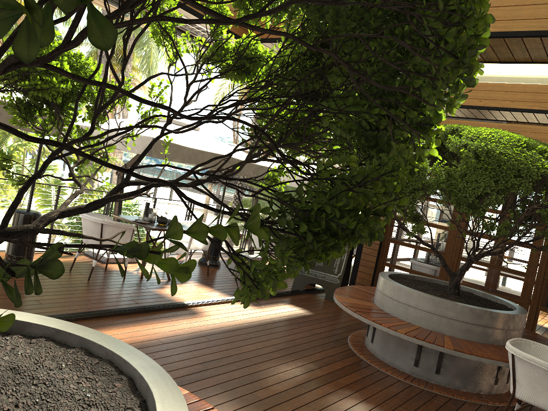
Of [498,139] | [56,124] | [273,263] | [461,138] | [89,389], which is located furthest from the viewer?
[461,138]

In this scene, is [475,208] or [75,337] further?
[475,208]

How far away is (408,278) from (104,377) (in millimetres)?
4949

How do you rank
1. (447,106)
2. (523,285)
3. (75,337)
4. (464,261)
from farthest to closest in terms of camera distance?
(464,261)
(523,285)
(75,337)
(447,106)

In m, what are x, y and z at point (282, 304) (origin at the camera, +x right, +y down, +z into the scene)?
(0.12, 1.52, 6.71)

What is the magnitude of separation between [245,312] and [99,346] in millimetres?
4046

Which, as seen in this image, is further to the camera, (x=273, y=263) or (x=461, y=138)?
(x=461, y=138)

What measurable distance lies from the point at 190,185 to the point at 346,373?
345 cm

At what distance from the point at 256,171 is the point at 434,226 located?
371 cm

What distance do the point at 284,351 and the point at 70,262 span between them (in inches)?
137

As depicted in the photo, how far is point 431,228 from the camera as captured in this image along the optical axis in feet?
27.8

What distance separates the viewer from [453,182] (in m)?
4.16

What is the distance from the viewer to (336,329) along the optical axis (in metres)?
6.00

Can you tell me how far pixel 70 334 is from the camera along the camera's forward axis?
2.01 metres

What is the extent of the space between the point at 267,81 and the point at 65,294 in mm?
4620

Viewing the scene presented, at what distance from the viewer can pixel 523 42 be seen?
132 inches

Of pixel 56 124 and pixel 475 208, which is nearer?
pixel 56 124

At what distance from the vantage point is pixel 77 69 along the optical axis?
2.42 m

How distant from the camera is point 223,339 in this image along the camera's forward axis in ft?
15.7

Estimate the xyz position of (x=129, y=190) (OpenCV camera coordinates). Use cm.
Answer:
(-1648, -71, 5423)

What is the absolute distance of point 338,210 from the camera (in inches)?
35.9

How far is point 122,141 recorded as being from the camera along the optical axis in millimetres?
5486

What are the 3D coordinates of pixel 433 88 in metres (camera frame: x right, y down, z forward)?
(0.34, -0.23, 1.02)
